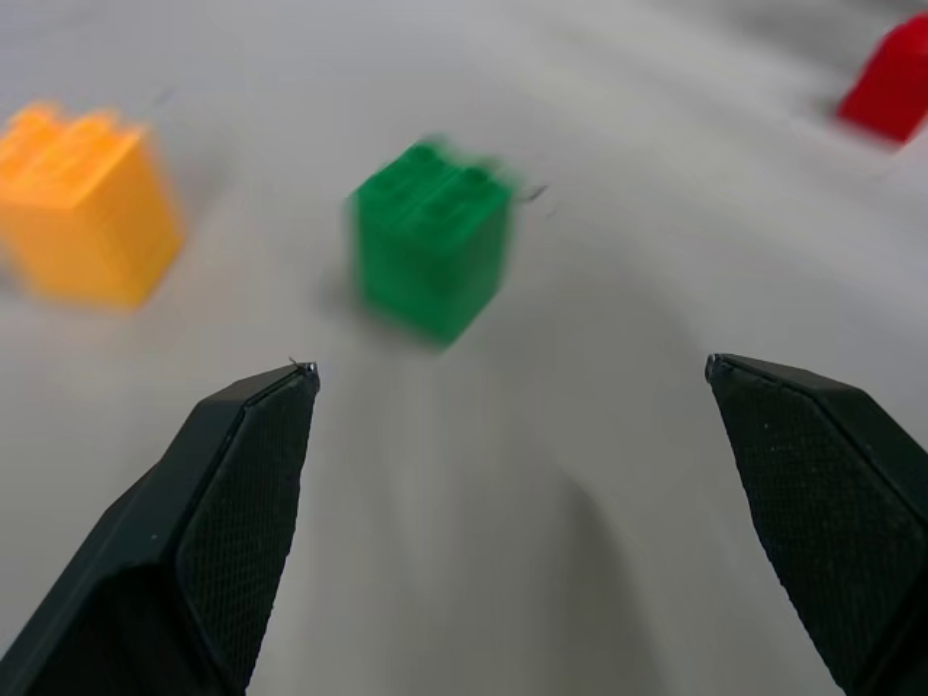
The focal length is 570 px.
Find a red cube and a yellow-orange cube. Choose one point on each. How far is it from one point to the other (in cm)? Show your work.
Red cube: pixel (888, 81), depth ≈ 22.7 cm
Yellow-orange cube: pixel (84, 205), depth ≈ 13.7 cm
Difference in the image plane ≈ 27.3 cm
Depth difference = 22.7 − 13.7 = 9.0 cm
Total distance = √(difference in the image plane² + depth difference²) = √(27.3² + 9.0²) = 28.7 cm
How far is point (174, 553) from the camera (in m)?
0.056
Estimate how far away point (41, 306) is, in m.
0.165
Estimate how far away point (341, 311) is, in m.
0.170
